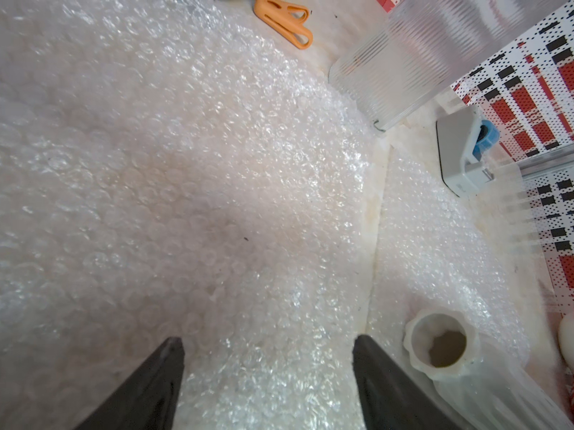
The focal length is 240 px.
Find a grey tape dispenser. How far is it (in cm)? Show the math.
Location: (462, 149)
Edges: (464, 107), (475, 192)
Apparent size = sqrt((475 - 464)**2 + (192 - 107)**2) = 86 px
True size ~ 11.8 cm
Distance from the camera = focal length * true size / apparent size = 240 * 11.8 / 86 = 32.9 cm
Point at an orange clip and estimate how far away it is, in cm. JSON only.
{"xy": [286, 22], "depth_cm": 21.5}
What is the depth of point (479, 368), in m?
0.17
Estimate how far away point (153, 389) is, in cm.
7.3
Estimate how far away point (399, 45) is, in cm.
20.7
